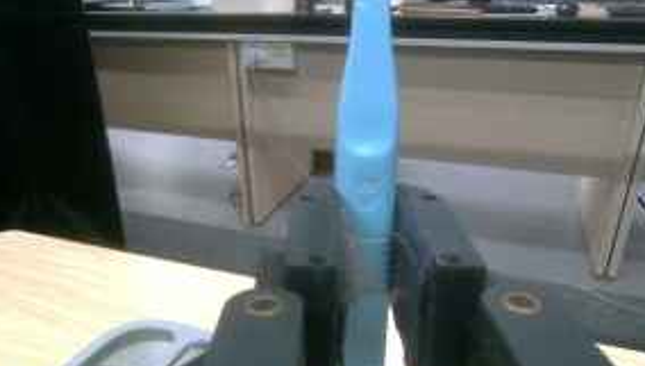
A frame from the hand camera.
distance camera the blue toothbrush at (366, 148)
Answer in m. ~0.09 m
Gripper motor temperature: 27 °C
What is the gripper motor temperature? 27 °C
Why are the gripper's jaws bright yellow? They aren't; they're black or dark grey.
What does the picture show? A dark gripper holds a light blue object that looks like a toothbrush handle, above a light wooden table.
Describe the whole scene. A dark gripper holds an upright light blue handle in the foreground, with a light wooden tabletop and part of a grey object below. Behind it is a long desk with beige panels and items on top, standing on a grey floor. A cable hangs from a white outlet box on the desk.
